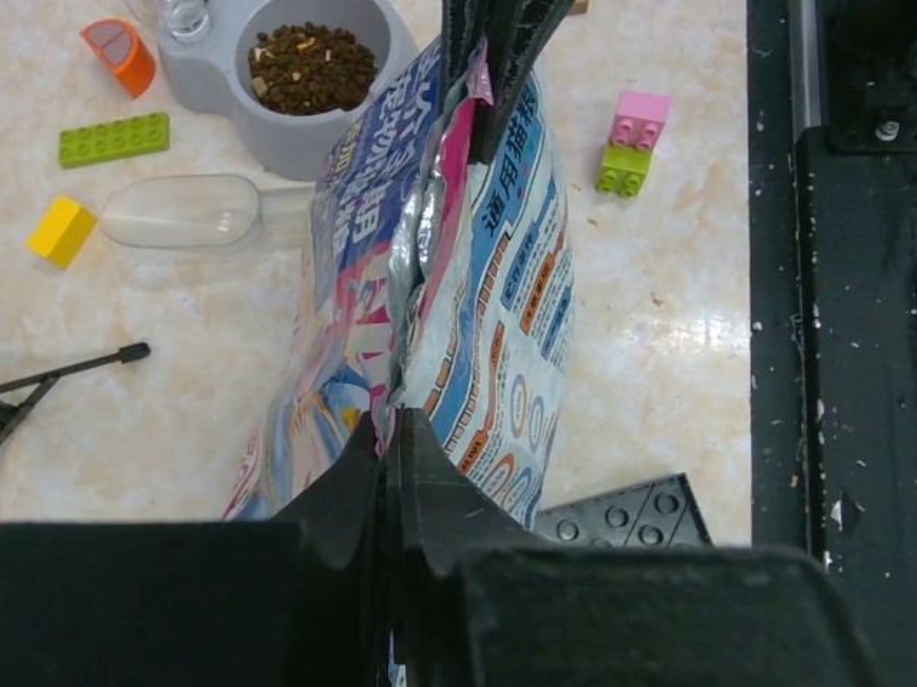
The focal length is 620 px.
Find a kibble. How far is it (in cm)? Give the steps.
Location: (311, 65)
Endpoints: (251, 74), (374, 61)
Apparent size = √((374 - 251)² + (74 - 61)²) = 124 px
Actual size ≈ 10.0 cm
Depth = focal length · actual size / apparent size = 620 · 10.0 / 124 = 50.0 cm
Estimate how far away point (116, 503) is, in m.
0.444
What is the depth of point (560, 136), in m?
0.475
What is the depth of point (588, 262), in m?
0.445
